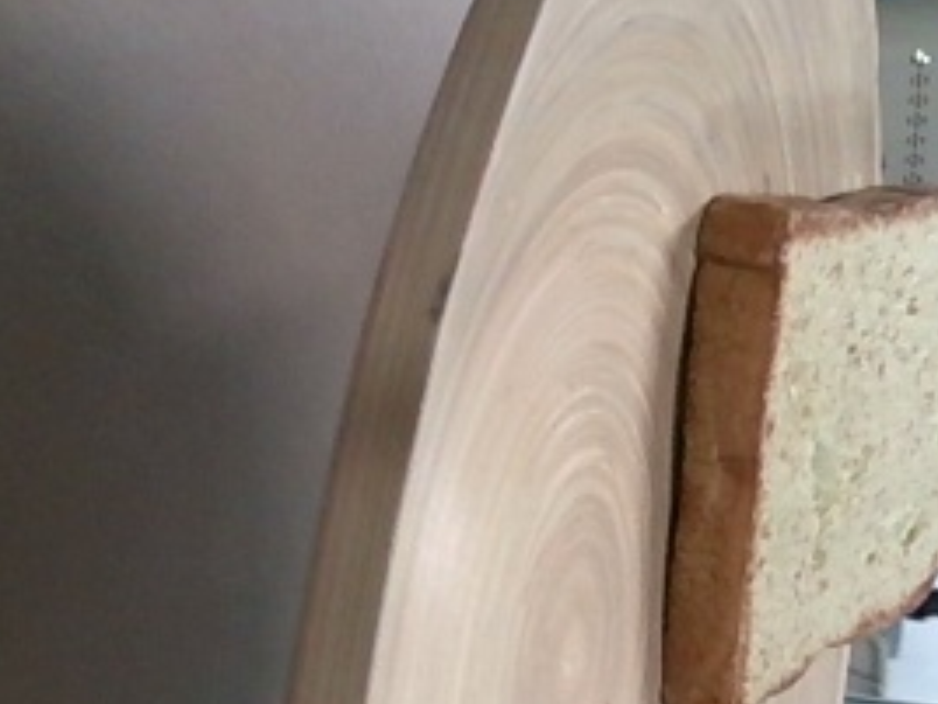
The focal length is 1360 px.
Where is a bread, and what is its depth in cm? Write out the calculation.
Pixel: (852, 341)
Opposite edges: (819, 651), (870, 194)
Size in the image = sqrt((870 - 819)^2 + (651 - 194)^2) = 460 px
True size ≈ 9.8 cm
Depth = focal length * true size / size in the image = 1360 * 9.8 / 460 = 29.0 cm
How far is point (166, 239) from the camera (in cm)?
31.7
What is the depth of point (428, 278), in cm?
12.7
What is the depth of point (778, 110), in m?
0.263
